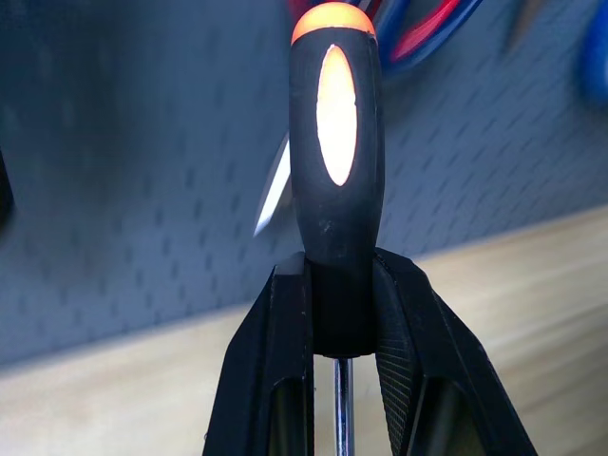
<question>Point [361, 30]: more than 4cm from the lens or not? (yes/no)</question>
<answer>Yes</answer>
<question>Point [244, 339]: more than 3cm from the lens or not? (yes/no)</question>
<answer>Yes</answer>
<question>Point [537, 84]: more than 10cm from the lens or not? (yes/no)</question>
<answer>Yes</answer>
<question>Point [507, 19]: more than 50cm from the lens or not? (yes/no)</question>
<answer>No</answer>
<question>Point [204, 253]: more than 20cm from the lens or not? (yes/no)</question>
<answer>Yes</answer>
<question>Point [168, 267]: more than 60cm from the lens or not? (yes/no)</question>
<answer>No</answer>
